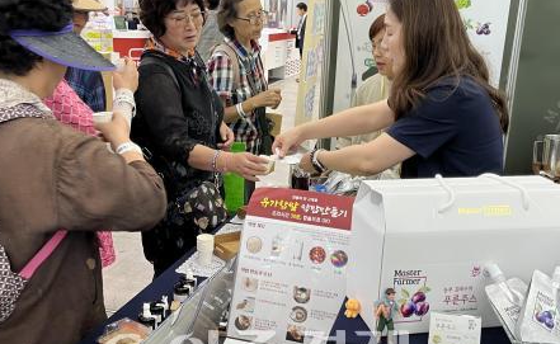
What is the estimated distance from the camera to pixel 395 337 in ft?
3.30

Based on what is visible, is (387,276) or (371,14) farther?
(371,14)

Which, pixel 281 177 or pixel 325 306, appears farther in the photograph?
pixel 281 177

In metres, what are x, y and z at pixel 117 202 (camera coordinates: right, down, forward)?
(-0.33, 0.06, 1.14)

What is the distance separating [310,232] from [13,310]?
66 centimetres

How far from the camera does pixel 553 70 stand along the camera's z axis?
3.03 meters

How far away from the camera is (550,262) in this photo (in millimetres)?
1019

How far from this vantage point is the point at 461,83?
1.55 metres

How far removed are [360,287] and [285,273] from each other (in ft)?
0.88

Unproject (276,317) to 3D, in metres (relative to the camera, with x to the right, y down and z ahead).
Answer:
(-0.01, 0.34, 1.29)

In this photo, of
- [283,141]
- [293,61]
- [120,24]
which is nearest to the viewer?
[283,141]

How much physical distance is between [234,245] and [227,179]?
1.64 ft

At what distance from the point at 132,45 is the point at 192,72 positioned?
613 centimetres

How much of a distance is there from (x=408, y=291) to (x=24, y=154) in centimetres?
77

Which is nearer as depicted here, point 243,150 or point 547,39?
point 243,150

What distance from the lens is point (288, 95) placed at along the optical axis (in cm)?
985

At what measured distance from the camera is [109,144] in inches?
55.9

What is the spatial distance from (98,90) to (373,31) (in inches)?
55.7

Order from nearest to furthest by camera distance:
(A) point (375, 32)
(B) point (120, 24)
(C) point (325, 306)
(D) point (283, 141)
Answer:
(C) point (325, 306) < (D) point (283, 141) < (A) point (375, 32) < (B) point (120, 24)

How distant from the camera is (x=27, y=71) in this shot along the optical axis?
3.86ft

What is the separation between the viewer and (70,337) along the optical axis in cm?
132

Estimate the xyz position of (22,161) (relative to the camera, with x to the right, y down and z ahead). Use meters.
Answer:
(-0.50, -0.02, 1.09)

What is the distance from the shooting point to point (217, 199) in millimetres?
2049
